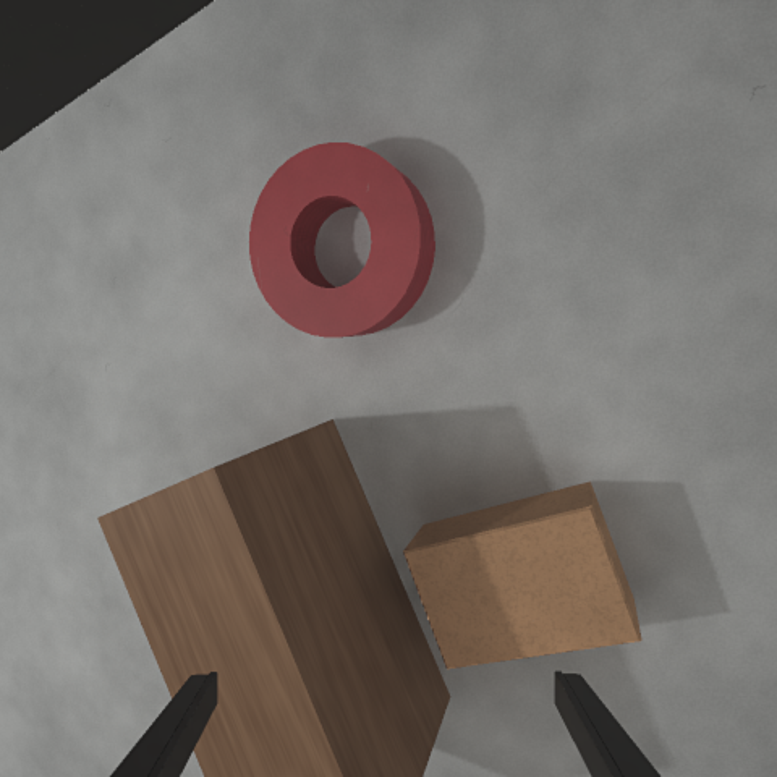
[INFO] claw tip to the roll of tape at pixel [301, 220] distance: 0.155 m
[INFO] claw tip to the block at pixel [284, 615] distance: 0.060 m
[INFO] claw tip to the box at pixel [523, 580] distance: 0.085 m
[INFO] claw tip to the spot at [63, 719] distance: 0.306 m
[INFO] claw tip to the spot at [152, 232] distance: 0.215 m
